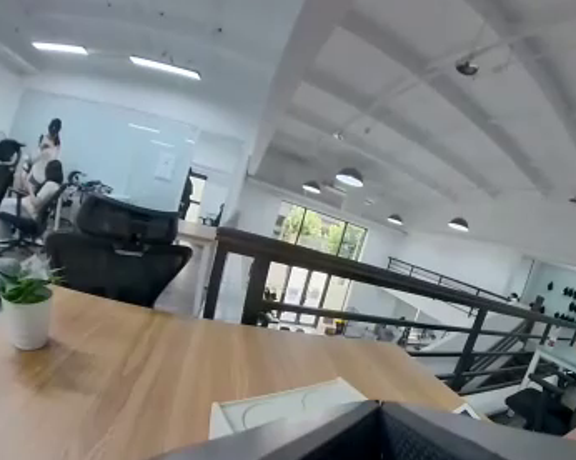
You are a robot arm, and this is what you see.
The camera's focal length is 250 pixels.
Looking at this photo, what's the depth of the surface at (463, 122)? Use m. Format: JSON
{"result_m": 3.5}
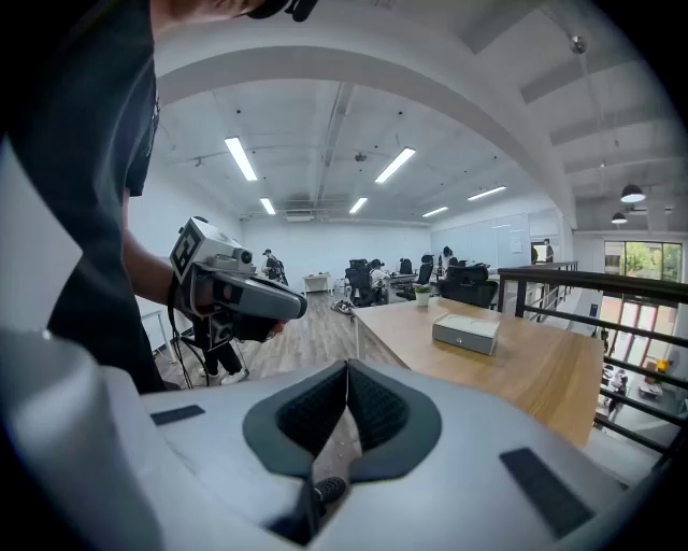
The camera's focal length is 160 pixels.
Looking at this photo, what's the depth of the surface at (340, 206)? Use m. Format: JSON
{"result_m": 5.5}
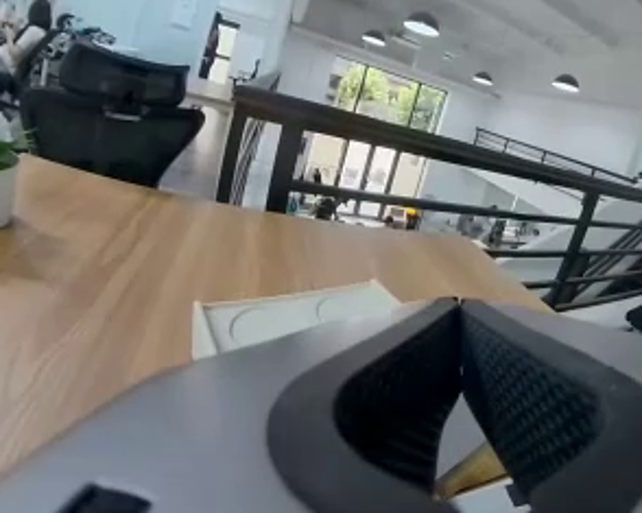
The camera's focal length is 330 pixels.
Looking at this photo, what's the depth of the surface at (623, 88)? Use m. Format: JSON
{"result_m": 3.4}
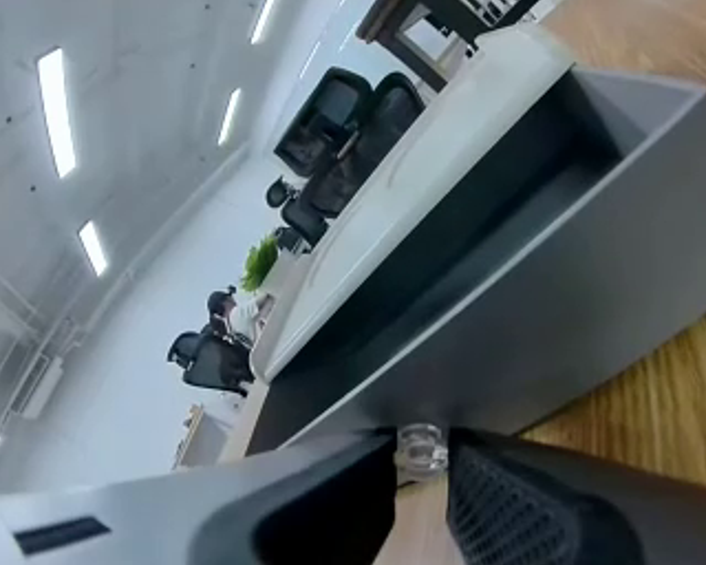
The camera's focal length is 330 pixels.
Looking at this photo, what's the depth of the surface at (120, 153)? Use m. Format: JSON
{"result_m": 4.2}
